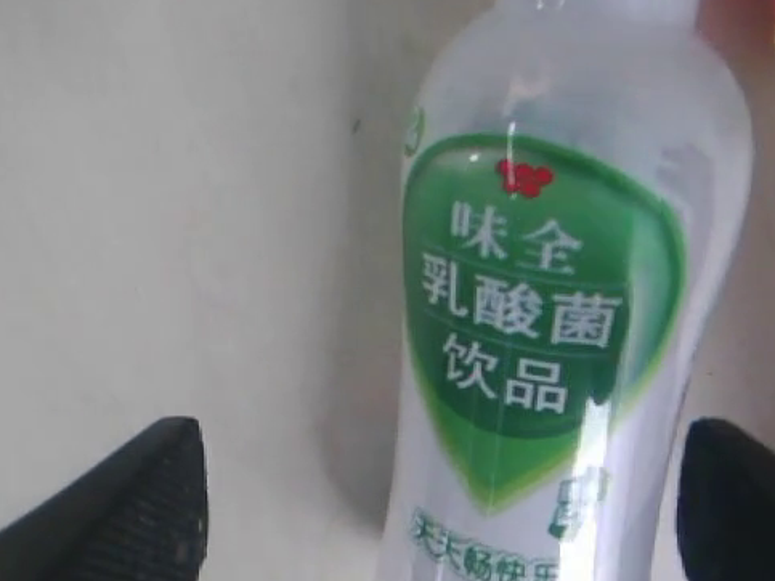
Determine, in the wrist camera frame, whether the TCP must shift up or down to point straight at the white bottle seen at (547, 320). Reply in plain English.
Go up.
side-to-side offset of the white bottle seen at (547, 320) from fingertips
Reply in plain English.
Should be 0.7 in right.
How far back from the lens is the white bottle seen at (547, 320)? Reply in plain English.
Its depth is about 5.1 in.
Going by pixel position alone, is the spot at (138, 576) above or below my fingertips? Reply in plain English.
The spot at (138, 576) appears below the fingertips in the 2D image.
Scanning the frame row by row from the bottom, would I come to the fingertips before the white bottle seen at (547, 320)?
Yes.
